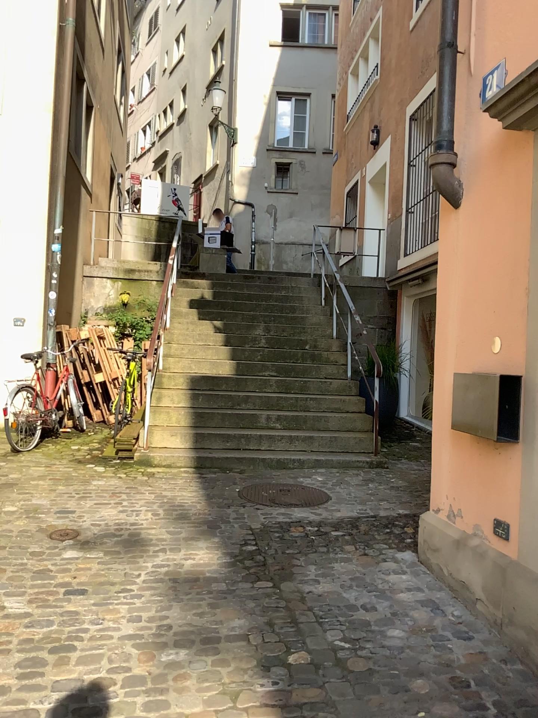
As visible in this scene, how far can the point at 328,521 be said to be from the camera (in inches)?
155

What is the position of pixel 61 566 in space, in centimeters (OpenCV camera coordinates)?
(-109, 109, 311)

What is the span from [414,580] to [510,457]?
3.00ft

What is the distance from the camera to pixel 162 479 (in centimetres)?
481

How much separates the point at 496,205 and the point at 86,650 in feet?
8.57

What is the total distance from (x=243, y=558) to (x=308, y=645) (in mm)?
929

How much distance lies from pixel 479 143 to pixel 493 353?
104 cm

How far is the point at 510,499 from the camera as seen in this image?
257 centimetres

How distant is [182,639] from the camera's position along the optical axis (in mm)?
2438

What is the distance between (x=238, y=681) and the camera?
2.17 meters

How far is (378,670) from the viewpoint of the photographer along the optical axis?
2.27m

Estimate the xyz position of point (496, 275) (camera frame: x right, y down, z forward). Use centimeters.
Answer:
(105, -38, 278)

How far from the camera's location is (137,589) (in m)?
2.87

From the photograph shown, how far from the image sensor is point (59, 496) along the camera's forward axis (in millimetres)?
4320

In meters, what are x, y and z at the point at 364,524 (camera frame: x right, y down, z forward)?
(0.61, 1.09, 3.88)

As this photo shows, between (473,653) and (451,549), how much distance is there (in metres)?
0.63

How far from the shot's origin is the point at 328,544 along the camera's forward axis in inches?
139
